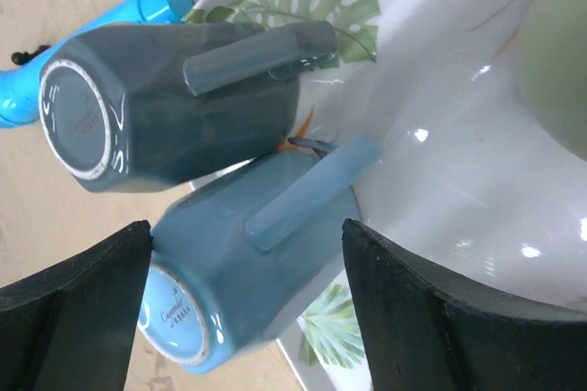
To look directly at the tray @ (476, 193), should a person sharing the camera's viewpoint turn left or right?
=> Right.
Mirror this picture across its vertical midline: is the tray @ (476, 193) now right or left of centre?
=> Left.
